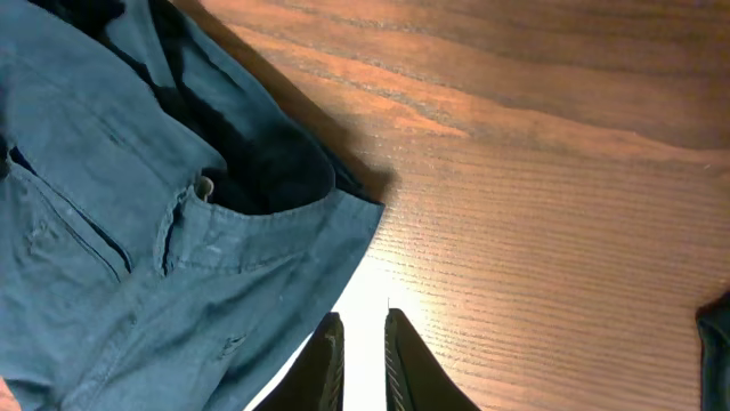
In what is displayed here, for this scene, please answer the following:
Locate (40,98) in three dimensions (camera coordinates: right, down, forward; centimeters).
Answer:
(-20.8, -6.8, 23.7)

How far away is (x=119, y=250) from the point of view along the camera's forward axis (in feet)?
0.786

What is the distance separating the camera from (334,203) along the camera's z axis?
0.702 feet

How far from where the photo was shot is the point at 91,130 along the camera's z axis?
233 mm

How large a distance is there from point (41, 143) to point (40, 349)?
0.497 ft

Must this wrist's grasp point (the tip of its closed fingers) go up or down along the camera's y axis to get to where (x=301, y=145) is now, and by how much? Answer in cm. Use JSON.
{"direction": "up", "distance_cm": 6.9}

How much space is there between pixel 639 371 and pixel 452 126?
0.614 feet

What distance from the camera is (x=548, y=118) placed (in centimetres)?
20.6

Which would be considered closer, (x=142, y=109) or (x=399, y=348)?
(x=399, y=348)

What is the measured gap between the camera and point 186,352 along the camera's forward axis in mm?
228

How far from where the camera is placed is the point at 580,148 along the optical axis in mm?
206

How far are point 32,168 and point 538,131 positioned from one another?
1.071 feet

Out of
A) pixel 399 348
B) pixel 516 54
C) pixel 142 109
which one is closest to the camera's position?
pixel 399 348

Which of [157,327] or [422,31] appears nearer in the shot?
[422,31]

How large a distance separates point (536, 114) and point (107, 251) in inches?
11.03

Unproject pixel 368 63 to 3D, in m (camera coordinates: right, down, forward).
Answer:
(0.004, -0.081, 0.213)

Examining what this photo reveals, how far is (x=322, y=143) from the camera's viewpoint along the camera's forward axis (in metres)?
0.222

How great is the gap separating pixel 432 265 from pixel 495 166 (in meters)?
0.070

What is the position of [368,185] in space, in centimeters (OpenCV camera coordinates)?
(0.4, -1.1, 22.4)

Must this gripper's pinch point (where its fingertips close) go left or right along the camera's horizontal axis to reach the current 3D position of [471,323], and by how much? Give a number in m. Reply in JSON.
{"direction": "right", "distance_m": 0.069}

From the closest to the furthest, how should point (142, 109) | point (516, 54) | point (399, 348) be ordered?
1. point (399, 348)
2. point (516, 54)
3. point (142, 109)

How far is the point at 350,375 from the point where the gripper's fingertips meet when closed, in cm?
17.1

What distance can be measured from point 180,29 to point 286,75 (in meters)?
0.071

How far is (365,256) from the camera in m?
0.232

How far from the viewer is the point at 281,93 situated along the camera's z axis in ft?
0.728

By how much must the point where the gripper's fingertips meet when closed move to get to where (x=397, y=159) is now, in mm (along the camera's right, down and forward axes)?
(21, -61, 125)
